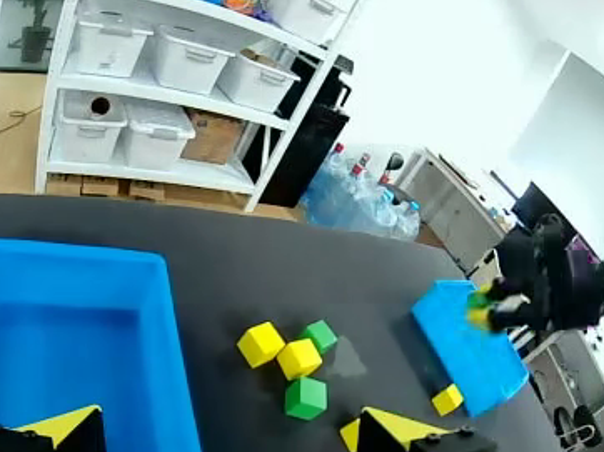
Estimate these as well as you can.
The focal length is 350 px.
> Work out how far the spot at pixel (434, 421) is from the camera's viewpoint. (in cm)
The spot at pixel (434, 421) sits about 40 centimeters away.
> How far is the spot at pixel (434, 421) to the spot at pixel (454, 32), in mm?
About 2761 millimeters, straight-line.
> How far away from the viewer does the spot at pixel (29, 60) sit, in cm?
Approximately 196 centimeters.
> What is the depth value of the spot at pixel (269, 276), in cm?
Close to 44 centimeters.
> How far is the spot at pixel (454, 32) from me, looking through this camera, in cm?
Looks like 225 centimeters.
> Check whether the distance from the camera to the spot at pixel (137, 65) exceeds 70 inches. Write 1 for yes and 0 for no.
0
